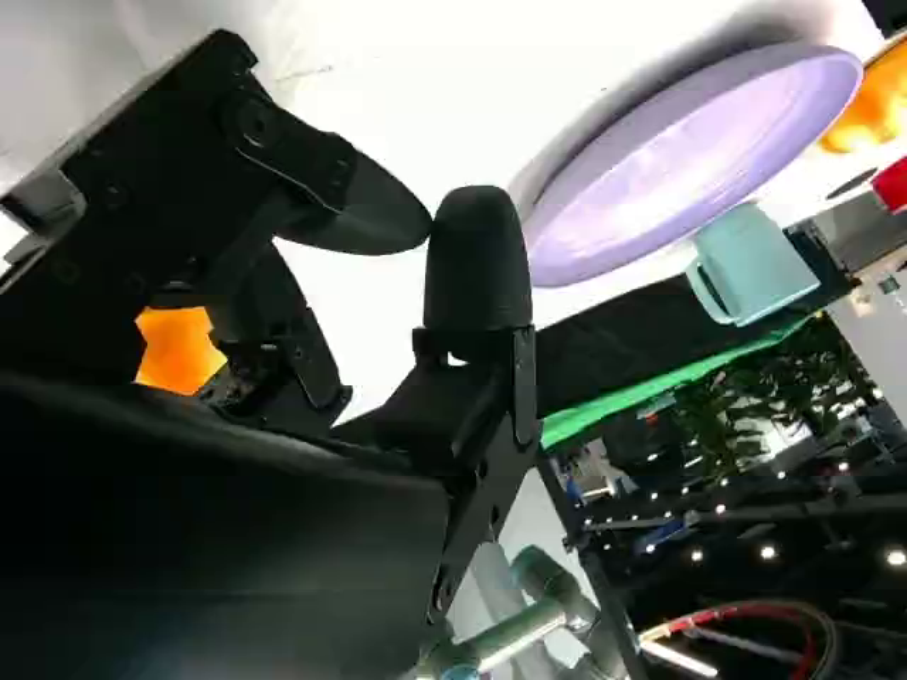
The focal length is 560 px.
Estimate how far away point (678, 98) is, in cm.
21.7
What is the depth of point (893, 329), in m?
2.235
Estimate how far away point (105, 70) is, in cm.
12.5
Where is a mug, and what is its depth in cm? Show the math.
Location: (747, 272)
Edge pixels: (699, 298), (786, 240)
Apparent size = √((786 − 699)² + (298 − 240)²) = 105 px
Physical size ≈ 9.0 cm
Distance = focal length × physical size / apparent size = 560 × 9.0 / 105 = 48.0 cm
